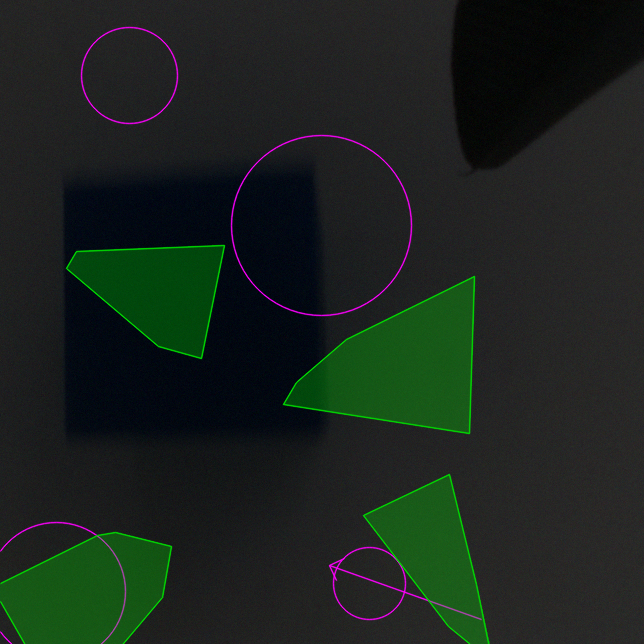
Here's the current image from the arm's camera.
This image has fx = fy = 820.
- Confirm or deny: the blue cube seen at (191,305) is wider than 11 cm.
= No
